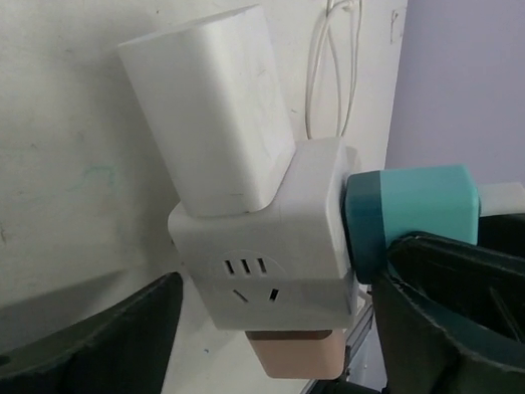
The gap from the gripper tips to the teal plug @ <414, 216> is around 2in.
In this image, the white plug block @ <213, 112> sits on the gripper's left.
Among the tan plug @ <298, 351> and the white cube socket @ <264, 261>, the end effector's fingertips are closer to the white cube socket.
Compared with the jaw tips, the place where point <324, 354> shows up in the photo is lower.
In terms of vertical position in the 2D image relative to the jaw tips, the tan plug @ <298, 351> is further down.
